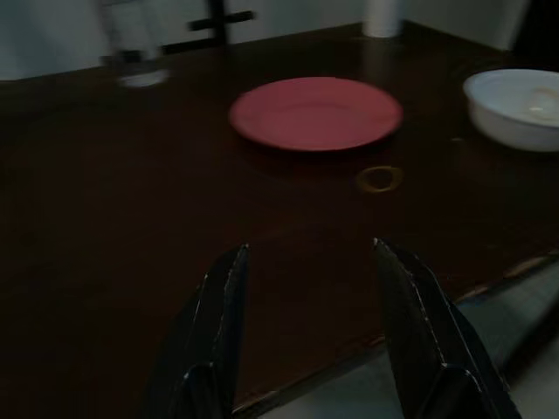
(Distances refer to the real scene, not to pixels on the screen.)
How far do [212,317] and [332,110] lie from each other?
0.445 m

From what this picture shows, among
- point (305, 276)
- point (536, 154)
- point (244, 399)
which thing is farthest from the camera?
point (536, 154)

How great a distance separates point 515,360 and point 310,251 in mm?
816

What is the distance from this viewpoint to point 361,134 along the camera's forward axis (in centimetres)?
42.7

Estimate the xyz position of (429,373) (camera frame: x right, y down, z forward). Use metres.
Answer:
(0.029, 0.032, 0.070)

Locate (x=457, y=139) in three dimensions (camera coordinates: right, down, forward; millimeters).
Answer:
(202, -81, 416)

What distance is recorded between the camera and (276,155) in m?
0.406

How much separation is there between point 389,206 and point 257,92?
0.883ft

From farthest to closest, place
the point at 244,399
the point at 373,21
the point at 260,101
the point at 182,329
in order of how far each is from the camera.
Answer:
1. the point at 373,21
2. the point at 260,101
3. the point at 244,399
4. the point at 182,329

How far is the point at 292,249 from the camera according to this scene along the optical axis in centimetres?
29.7

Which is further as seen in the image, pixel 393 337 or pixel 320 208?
pixel 320 208

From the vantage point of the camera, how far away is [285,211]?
1.094ft

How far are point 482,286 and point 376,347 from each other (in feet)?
0.313

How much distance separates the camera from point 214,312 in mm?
74

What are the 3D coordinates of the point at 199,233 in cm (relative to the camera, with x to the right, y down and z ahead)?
(-7.5, 2.2, 31.8)

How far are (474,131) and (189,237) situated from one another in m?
0.353

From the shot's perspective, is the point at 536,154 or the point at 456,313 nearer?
the point at 456,313

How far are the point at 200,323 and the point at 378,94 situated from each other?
46.8 centimetres

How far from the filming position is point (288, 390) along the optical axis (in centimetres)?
21.3

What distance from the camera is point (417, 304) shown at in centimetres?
7.8

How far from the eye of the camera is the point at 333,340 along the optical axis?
0.762 feet

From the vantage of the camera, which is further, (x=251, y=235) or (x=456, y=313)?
(x=251, y=235)

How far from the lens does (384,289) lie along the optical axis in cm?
9.5
